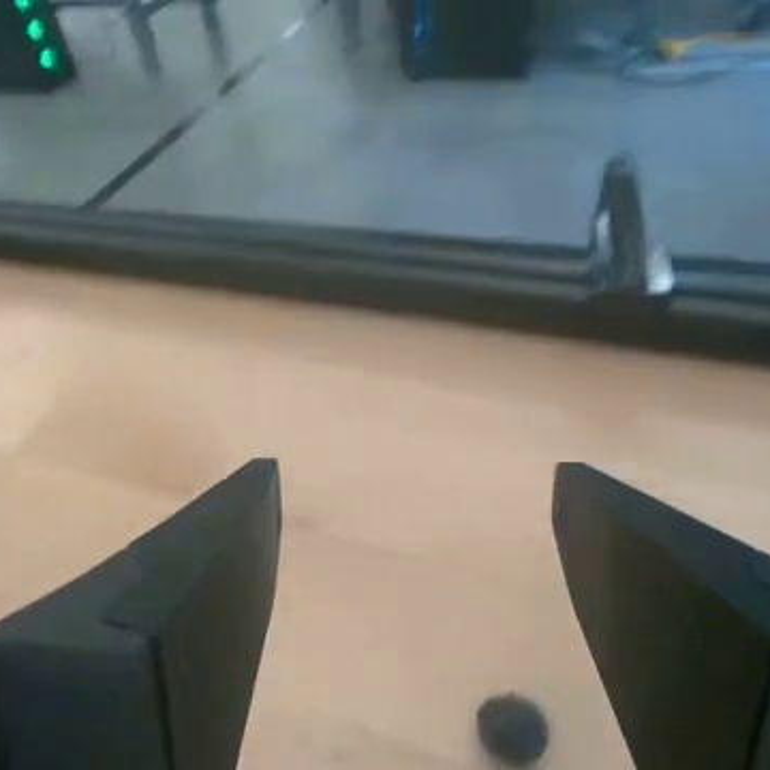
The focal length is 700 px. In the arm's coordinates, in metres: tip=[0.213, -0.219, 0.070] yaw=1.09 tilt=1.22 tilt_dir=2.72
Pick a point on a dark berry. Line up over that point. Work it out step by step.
Dark berry: pixel (510, 728)
Going straight down, the gripper lands at: (463, 718)
Gap right in the picture ≈ 0.010 m
Gap up in the picture ≈ -0.003 m
Picture right, in the arm's axes = (cos(yaw), sin(yaw)) = (cos(1.09), sin(1.09)) = (0.462, 0.887)
Picture up, in the arm's axes = (-sin(yaw), cos(yaw)) = (-0.887, 0.462)
Move = gap right * picture right + gap up * picture up = 0.010 * (0.462, 0.887) + (-0.003) * (-0.887, 0.462) = (0.007, 0.007) m
Target = tip + move = (0.213, -0.219) + (0.007, 0.007) = (0.220, -0.212) m
Length of the move = sqrt(0.007^2 + 0.007^2) = 0.010 m
Lined up to begin with (within 0.02 m)? 0.010 < 0.02, so yes
